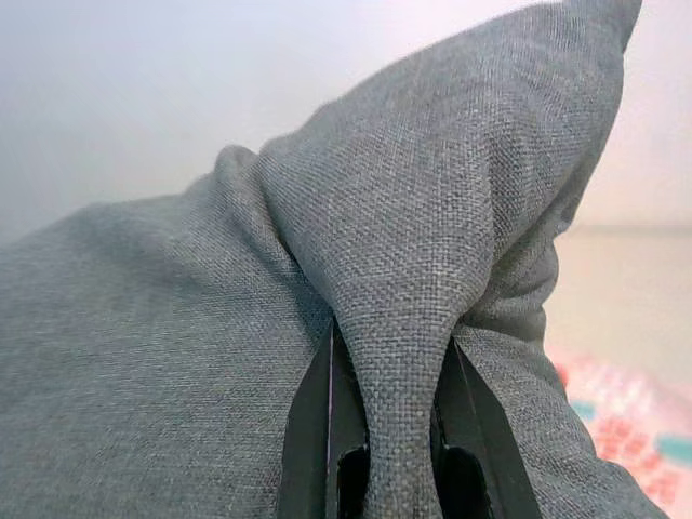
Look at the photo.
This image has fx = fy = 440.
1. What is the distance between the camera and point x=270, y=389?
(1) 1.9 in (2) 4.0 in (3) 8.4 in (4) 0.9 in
2
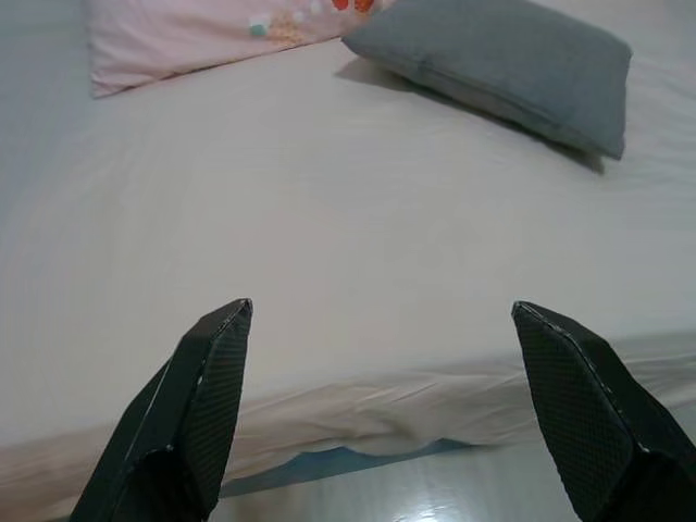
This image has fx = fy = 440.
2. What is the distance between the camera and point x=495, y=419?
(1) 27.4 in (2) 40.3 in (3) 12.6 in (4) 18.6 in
4
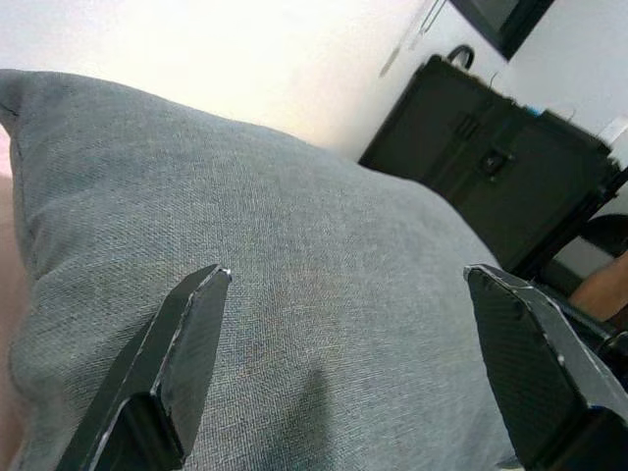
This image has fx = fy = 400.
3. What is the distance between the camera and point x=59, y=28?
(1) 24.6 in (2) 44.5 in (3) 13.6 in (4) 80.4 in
1
